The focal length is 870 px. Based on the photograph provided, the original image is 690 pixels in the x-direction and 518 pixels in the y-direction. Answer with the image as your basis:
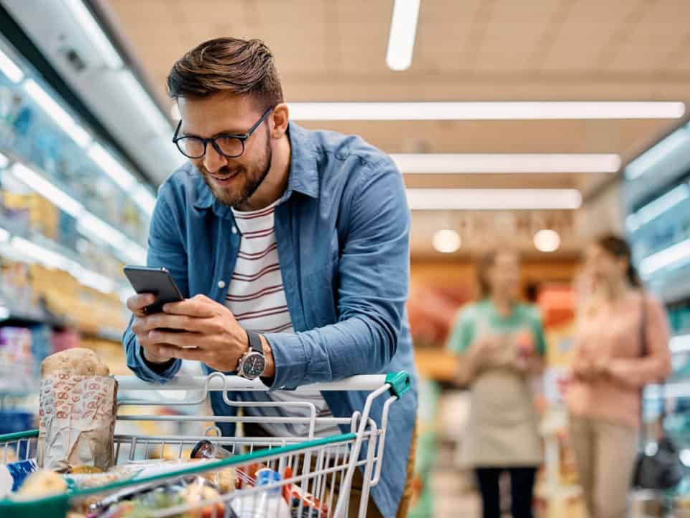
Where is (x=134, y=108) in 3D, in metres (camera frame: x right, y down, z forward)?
(-1.28, -0.92, 5.32)

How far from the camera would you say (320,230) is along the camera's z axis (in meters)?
1.75

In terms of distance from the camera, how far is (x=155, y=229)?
6.23ft

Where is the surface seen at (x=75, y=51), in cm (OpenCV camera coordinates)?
(-136, -104, 438)

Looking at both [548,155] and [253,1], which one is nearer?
[253,1]

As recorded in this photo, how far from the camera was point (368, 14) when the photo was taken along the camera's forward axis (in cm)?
689

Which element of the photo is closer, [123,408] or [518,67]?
[123,408]

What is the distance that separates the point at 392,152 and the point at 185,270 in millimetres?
8560

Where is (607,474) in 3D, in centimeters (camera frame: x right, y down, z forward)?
(136, 111, 451)

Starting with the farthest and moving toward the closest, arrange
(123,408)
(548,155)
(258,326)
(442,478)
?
1. (442,478)
2. (548,155)
3. (123,408)
4. (258,326)

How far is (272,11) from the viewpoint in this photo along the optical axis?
22.8 ft

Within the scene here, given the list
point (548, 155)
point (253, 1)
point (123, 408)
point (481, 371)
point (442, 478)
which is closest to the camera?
point (481, 371)

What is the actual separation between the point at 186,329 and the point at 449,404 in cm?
1038

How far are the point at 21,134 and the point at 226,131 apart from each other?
2.71 meters

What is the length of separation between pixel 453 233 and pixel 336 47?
20.2 ft

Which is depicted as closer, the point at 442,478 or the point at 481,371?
the point at 481,371

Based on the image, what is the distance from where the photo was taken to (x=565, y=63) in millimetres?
7873

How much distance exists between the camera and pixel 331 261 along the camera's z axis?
1.74 meters

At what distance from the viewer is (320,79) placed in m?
8.35

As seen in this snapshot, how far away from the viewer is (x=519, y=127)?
30.4 feet

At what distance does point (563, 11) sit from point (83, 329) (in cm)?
439

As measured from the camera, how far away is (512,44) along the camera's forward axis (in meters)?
7.47

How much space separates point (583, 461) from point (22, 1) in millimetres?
3570
